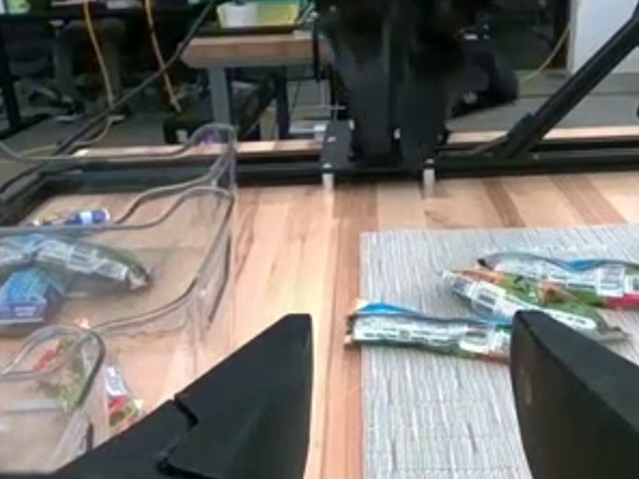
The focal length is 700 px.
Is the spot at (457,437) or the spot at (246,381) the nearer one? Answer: spot at (246,381)
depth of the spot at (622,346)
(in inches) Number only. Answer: 16.7
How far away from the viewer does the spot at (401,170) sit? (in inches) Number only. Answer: 29.7
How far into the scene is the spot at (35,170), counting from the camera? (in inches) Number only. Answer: 31.1
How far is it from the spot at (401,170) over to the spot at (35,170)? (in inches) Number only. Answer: 16.0
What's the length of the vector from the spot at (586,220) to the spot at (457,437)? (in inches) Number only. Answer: 12.7
